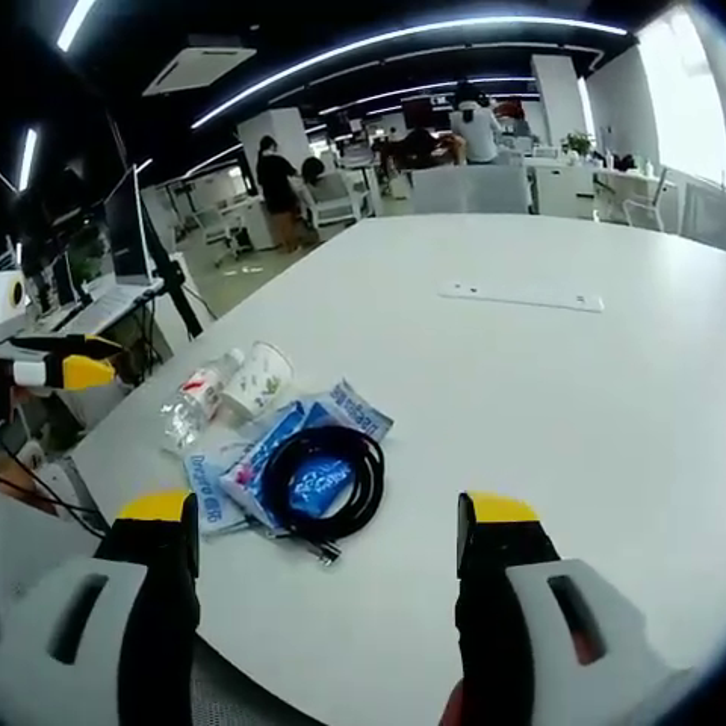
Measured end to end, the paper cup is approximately 87 millimeters.
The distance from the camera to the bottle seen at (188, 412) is 386 millimeters.
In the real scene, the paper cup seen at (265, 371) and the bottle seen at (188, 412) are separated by 120 millimeters, point to point.
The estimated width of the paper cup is 54 millimeters.
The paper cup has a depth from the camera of 375 millimeters.
